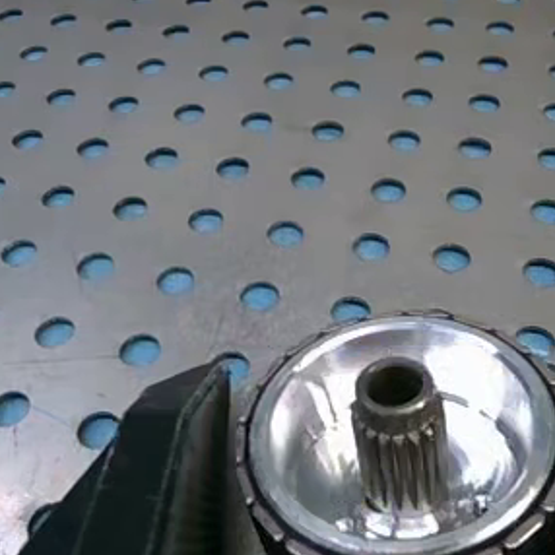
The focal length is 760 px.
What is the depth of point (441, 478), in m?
0.081
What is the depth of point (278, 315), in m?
0.125
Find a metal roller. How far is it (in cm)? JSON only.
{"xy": [408, 441], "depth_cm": 7.8}
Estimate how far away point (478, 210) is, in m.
0.138
